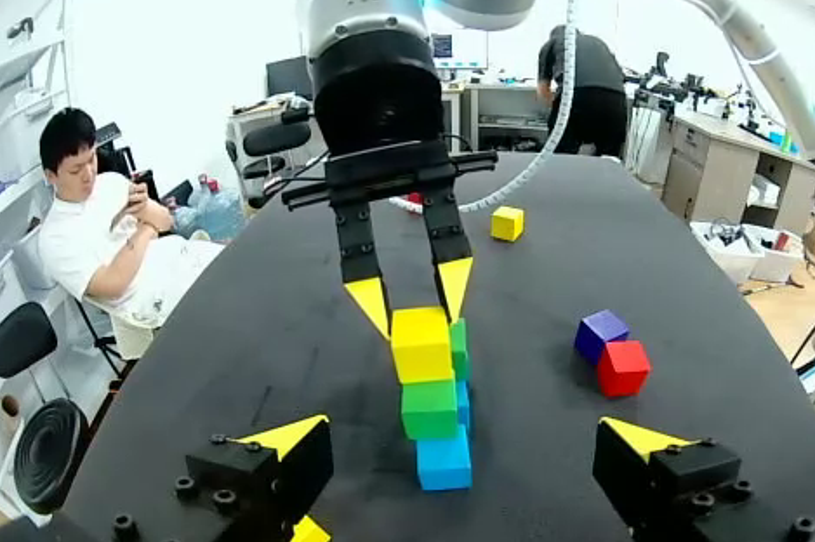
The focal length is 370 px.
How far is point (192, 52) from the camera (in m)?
1.64
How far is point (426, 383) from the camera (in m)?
0.20
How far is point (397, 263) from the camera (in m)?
0.41
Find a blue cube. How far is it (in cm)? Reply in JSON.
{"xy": [442, 456], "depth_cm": 19.3}
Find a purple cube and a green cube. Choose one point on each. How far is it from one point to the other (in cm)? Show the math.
Purple cube: pixel (602, 329), depth: about 27.4 cm
Green cube: pixel (431, 416), depth: about 18.7 cm
Difference in the image plane: about 13.2 cm
Depth difference = 27.4 - 18.7 = 8.7 cm
Distance = sqrt(difference in the image plane^2 + depth difference^2) = sqrt(13.2^2 + 8.7^2) = 15.8 cm
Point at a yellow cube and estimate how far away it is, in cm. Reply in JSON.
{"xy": [419, 346], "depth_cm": 18.6}
